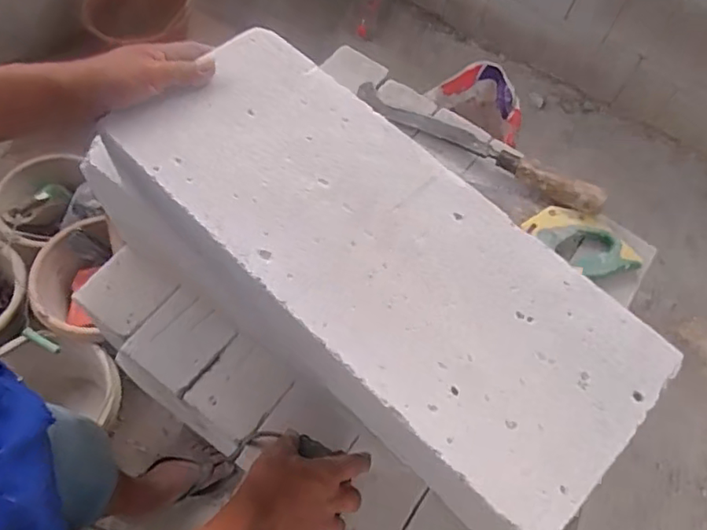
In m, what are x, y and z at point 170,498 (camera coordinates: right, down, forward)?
(-0.348, 0.442, 1.139)

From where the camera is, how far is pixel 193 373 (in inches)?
28.49

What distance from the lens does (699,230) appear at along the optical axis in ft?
5.12

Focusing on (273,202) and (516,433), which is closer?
(516,433)

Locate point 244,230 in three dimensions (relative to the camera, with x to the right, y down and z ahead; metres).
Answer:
(-0.090, -0.029, 0.478)

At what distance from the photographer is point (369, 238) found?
485 millimetres

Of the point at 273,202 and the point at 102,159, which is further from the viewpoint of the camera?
the point at 102,159

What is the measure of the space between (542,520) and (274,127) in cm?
38.0

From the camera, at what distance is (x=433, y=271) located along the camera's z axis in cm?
47.4

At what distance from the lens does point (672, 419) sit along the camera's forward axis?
1.30 metres

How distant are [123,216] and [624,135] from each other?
57.84 inches

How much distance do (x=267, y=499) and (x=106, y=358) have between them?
70.5 cm

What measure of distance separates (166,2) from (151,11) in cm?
4.7

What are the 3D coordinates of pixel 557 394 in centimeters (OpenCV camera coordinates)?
(15.2, 9.6, 43.6)

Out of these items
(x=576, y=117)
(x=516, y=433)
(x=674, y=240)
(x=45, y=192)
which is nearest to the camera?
(x=516, y=433)

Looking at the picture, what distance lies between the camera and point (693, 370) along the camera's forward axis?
139.0cm

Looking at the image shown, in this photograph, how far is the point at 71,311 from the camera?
1.18 meters

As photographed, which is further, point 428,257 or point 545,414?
point 428,257

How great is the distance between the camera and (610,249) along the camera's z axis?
2.639 feet

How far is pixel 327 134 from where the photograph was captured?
1.722 feet

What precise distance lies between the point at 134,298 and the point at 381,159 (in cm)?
41.6

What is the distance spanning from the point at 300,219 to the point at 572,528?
40.45 inches

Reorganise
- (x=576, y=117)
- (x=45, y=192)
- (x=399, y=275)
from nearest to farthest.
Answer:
1. (x=399, y=275)
2. (x=45, y=192)
3. (x=576, y=117)
